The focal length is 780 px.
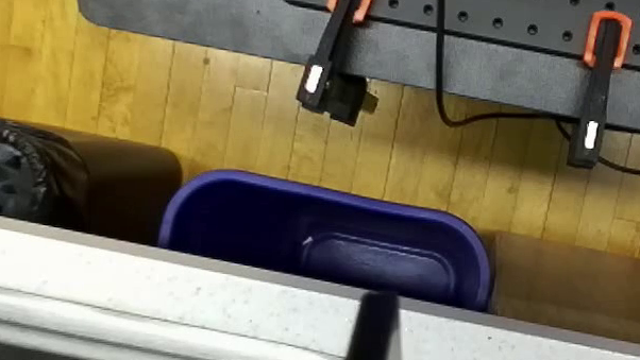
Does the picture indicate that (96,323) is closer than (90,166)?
Yes

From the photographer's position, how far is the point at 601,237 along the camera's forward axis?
1286 millimetres

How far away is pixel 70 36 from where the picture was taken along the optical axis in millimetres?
1484

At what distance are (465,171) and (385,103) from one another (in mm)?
182

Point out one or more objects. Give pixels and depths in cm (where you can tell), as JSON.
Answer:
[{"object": "blue bin", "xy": [329, 230]}, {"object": "sink", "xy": [43, 320], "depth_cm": 57.4}]

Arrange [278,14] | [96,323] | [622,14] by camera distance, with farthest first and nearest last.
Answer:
[278,14], [96,323], [622,14]

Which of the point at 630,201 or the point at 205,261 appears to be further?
the point at 630,201

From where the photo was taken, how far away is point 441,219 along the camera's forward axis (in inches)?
34.65

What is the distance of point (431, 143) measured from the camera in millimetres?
1346

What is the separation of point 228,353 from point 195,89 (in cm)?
94.9

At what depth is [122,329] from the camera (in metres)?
0.559

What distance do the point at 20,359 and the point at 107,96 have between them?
2.690ft

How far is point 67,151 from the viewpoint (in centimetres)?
101.6

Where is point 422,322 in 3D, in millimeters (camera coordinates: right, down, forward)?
(68, 96, 513)

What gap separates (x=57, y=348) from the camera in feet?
1.902

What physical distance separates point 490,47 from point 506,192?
0.797m

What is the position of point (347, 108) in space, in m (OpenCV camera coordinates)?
(0.023, -0.055, 0.617)

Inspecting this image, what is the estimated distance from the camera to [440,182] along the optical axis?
1.345 m
